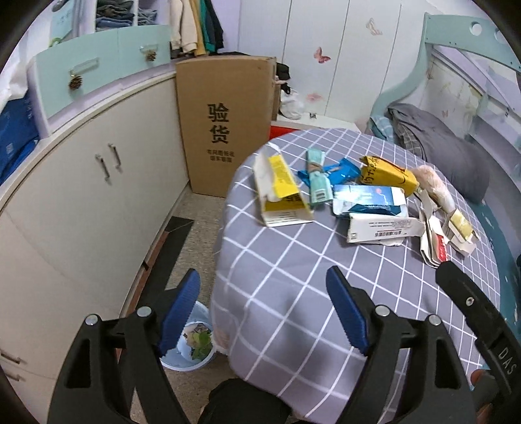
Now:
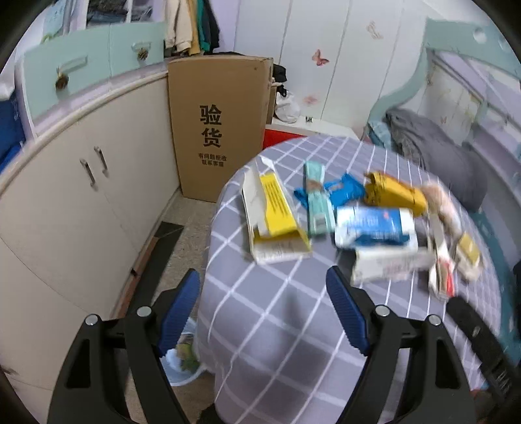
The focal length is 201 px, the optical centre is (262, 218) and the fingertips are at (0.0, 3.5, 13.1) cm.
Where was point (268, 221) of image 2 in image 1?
[276, 189]
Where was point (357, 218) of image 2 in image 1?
[352, 193]
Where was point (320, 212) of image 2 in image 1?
[320, 188]
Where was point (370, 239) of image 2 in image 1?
[364, 209]
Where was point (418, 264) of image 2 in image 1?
[409, 230]
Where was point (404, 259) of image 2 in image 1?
[395, 223]
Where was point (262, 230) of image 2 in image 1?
[271, 196]
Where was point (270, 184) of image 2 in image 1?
[277, 162]
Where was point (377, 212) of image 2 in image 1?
[370, 189]
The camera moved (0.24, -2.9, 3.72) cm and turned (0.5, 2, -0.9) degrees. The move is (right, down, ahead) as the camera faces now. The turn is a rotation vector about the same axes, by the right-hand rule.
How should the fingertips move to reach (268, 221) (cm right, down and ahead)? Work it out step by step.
Same point in image 1: (276, 189)
Lens distortion: small
Corrected for the turn = (276, 189) rotated by (-0.5, -2, 0.9) degrees = (269, 191)
Shift in y = 191 − 221 = -30 px
Pixels from centre = 191 − 218 = -27 px
Depth = (focal length × move down − pixels from centre × move ahead) ÷ shift = (201 × (-2.9) − (-27) × 3.72) ÷ (-30) = (-582.9 − (-100.44)) ÷ (-30) = -482.46 ÷ (-30) = 16.1 cm
Right of the camera = (x − centre x) × depth ÷ focal length = (268 − 262) × 16.1 ÷ 201 = 0.5 cm
Down from the camera = (y − centre y) × depth ÷ focal length = (221 − 218) × 16.1 ÷ 201 = 0.2 cm
Offset = (right, down, depth) − fingertips = (0.5, 0.2, 16.1) − (0.0, 3.5, 13.1) = (0.5, -3.3, 3.0) cm
Between the fingers? no
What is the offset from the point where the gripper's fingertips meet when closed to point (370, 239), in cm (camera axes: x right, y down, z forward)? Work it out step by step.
Same point in image 1: (364, 209)
Lens distortion: too large to triangulate
Estimated depth ≈ 19.0 cm
Right of the camera ≈ 11.5 cm
Down from the camera ≈ 2.3 cm
Offset = (right, down, depth) − fingertips = (11.5, 2.3, 19.0) − (0.0, 3.5, 13.1) = (11.5, -1.2, 5.9) cm
Between the fingers? no
